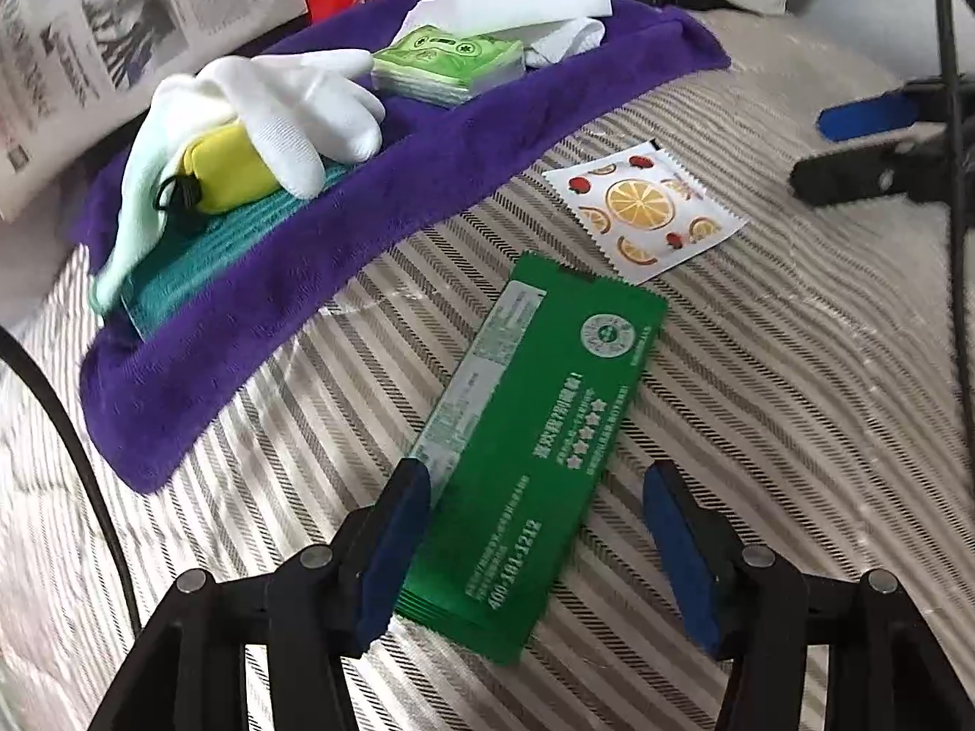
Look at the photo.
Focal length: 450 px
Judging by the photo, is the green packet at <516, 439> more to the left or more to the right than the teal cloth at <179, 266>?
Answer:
right
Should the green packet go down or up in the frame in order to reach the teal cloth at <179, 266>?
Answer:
up
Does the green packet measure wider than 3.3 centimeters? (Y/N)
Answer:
Y
